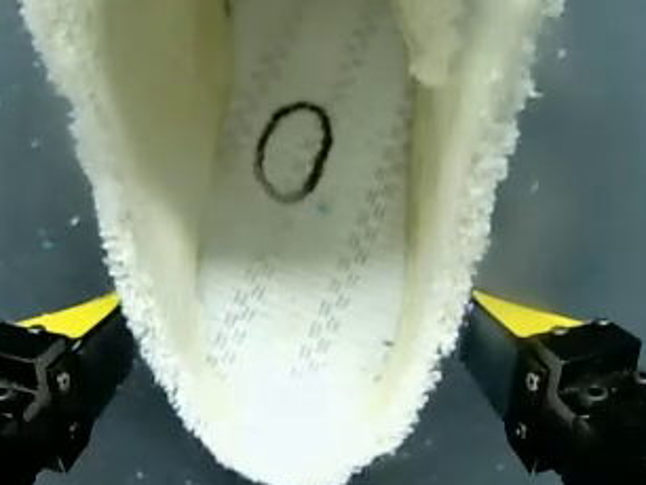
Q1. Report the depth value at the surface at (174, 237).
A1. About 11.0 centimeters.

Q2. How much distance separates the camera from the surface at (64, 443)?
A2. It's roughly 7.2 centimeters from the lens.

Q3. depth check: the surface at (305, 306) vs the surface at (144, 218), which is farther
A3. The surface at (305, 306) is farther.

